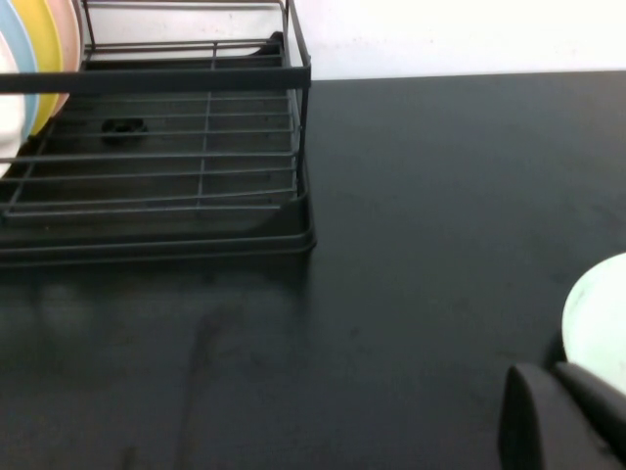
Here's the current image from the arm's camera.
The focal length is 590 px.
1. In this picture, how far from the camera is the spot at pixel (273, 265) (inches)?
roughly 16.8 inches
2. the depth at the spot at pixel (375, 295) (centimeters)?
roughly 40.8 centimeters
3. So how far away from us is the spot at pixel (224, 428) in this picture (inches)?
roughly 12.9 inches
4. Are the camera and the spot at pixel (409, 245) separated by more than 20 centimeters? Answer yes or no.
yes
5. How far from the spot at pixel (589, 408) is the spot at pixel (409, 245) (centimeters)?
roughly 35.4 centimeters
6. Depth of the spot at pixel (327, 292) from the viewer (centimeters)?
roughly 40.8 centimeters
